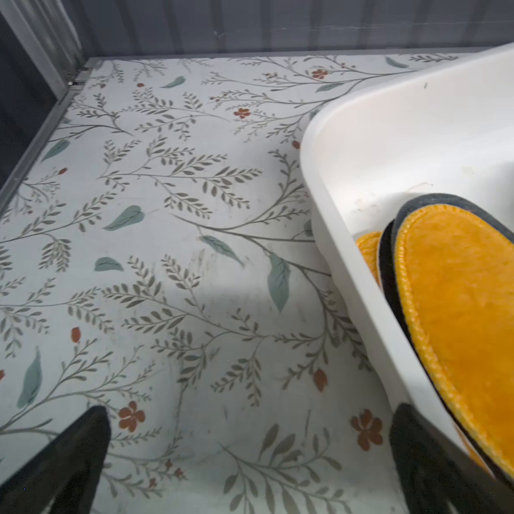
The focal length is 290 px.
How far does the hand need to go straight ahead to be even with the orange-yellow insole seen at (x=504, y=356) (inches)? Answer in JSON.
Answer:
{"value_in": 1.3}
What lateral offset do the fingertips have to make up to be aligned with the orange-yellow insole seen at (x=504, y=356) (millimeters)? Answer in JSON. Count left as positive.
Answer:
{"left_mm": -115}
